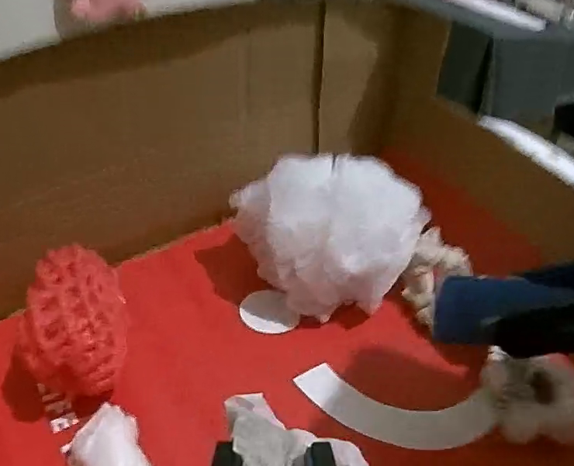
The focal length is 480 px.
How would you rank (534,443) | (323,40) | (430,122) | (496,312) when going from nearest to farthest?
(496,312)
(534,443)
(323,40)
(430,122)

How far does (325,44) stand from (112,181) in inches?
5.60

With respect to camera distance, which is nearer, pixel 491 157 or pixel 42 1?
pixel 491 157

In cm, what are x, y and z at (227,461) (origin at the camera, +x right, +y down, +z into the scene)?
(-1.4, 5.3, 10.2)

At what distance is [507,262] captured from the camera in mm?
272

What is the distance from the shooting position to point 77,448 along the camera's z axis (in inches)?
6.46

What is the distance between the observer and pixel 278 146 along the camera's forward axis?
0.29m

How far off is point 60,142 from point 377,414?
7.69 inches

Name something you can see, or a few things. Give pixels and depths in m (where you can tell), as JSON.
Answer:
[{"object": "open cardboard box", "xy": [85, 171], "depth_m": 0.225}, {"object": "white mesh puff", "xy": [330, 237]}, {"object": "cluttered dark table", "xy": [504, 32], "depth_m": 0.743}, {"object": "red knitted ball", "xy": [74, 322], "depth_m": 0.171}]

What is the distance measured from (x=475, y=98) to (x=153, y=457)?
31.10 inches

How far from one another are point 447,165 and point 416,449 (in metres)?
0.19

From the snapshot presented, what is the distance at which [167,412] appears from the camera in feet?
0.64

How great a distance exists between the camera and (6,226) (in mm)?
210

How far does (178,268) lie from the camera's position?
26.7 centimetres

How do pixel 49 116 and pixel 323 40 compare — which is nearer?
pixel 49 116

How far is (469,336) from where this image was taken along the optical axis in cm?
16.5

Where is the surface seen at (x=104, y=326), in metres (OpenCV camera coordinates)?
(-0.075, 0.037, 0.183)

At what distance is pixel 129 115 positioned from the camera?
22.4cm
